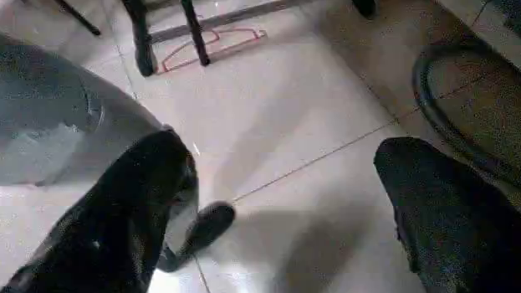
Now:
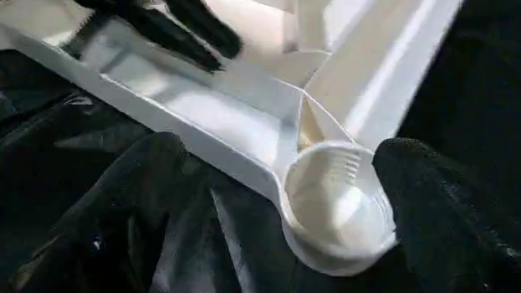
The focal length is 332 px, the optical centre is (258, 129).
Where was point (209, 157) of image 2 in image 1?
out of view
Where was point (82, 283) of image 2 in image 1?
on the gripper
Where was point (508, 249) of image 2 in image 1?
on the gripper
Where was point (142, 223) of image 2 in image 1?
on the gripper
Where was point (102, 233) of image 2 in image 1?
on the gripper
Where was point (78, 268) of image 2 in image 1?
on the gripper
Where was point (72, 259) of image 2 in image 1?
on the gripper
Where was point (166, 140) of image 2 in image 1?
on the gripper
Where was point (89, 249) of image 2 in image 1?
on the gripper
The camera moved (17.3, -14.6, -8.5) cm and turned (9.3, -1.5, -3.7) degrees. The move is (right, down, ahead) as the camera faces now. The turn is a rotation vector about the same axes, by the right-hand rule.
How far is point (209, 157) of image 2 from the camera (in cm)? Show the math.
Same point in image 1: out of view, so can't triangulate
Depth by eye ≈ 19.4 cm
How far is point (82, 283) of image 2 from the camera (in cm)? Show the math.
Same point in image 1: it moves with the camera, so can't triangulate
Depth by eye ≈ 5.7 cm
